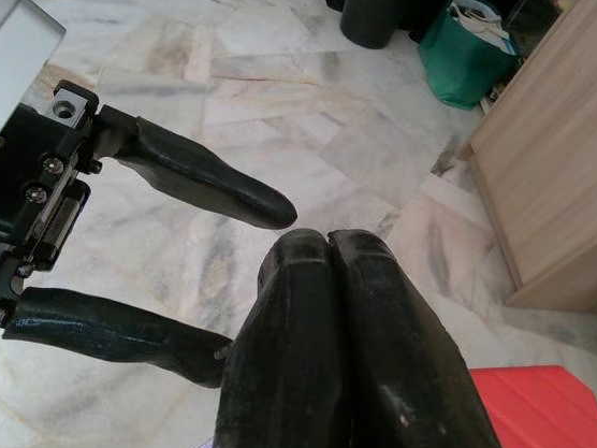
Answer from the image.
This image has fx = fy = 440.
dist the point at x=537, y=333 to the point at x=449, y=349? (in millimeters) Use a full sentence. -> Between the point at x=537, y=333 and the point at x=449, y=349, the distance is 1256 millimeters.
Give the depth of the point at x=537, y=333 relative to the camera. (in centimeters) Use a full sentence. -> From the lens, the point at x=537, y=333 is about 112.8 centimeters away.
